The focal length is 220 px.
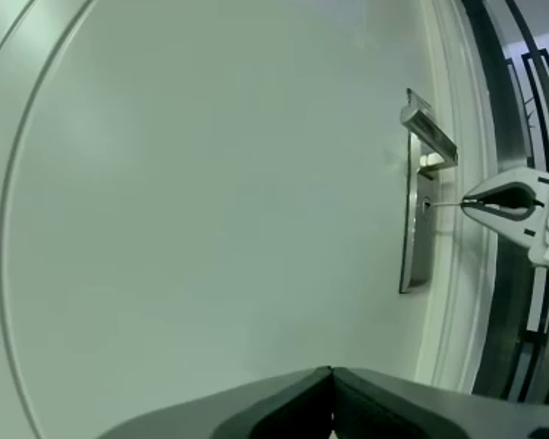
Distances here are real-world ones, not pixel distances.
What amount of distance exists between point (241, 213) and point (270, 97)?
12.3cm

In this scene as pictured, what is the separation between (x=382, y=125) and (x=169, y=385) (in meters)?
0.386

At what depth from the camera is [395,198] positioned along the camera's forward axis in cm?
27.4

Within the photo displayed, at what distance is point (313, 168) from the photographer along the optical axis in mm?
232

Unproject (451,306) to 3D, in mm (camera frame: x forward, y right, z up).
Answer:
(270, 289, -140)

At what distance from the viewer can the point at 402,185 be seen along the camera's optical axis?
282mm

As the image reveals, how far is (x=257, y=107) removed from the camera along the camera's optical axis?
0.216 meters

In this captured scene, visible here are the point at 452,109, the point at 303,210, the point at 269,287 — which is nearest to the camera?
the point at 269,287

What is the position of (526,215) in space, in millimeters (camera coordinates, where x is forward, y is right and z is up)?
(148, 273, 18)

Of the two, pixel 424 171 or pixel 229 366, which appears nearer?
pixel 229 366

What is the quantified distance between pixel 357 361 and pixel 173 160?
29.8 cm

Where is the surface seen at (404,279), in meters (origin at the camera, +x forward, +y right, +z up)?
(0.265, 0.180, -0.082)

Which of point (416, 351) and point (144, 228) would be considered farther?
point (416, 351)

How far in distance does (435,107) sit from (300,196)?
1.161 ft

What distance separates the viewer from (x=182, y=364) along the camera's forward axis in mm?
169

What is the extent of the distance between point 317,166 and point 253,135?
73 mm

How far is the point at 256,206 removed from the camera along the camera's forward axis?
0.208 meters

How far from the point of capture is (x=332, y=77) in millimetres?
253

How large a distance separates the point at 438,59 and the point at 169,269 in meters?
0.597

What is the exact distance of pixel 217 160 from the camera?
0.655 feet

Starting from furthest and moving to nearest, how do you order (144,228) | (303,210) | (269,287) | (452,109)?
(452,109) → (303,210) → (269,287) → (144,228)

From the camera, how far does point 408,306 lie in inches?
10.64

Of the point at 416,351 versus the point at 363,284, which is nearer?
the point at 363,284
